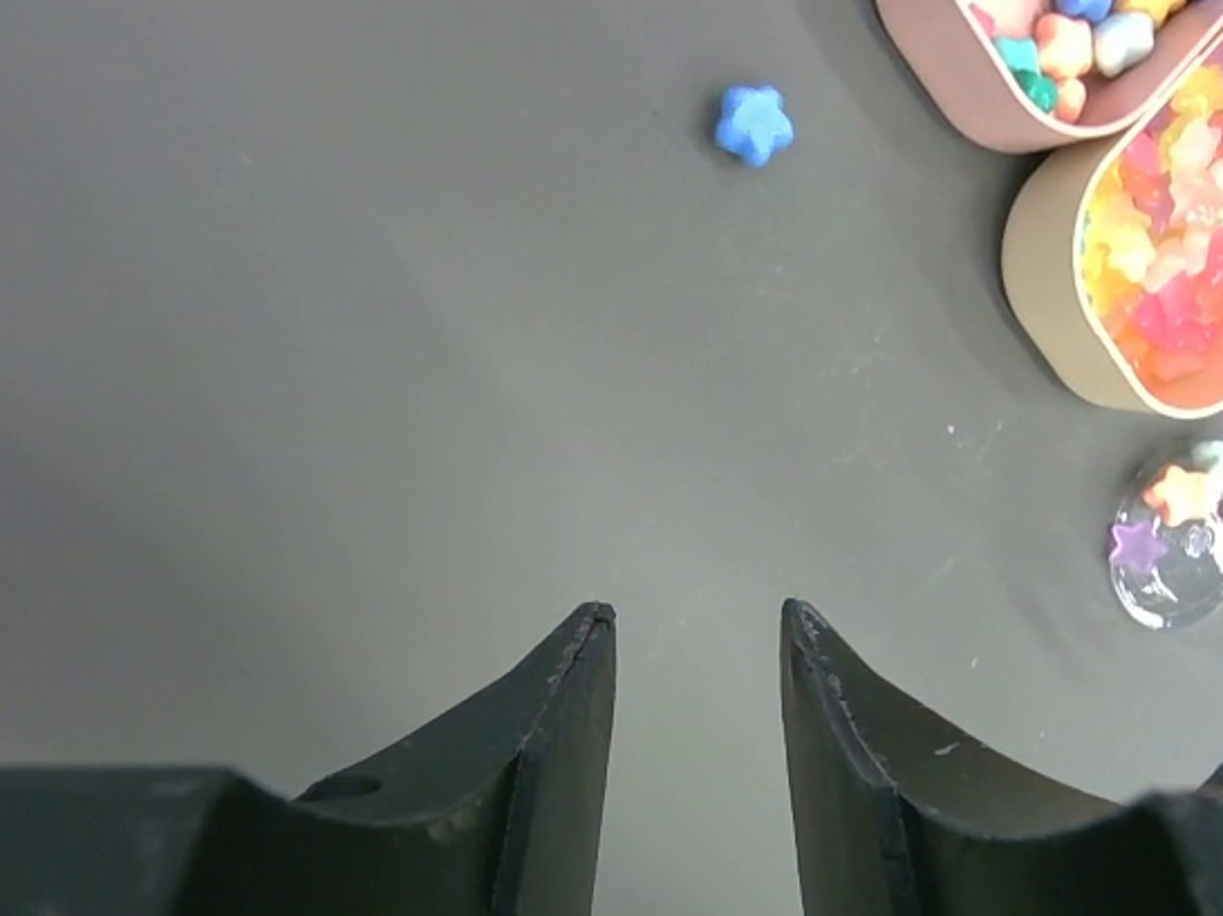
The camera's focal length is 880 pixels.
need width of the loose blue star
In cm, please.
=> 2.4 centimeters
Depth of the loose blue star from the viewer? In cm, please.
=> 26.0 centimeters
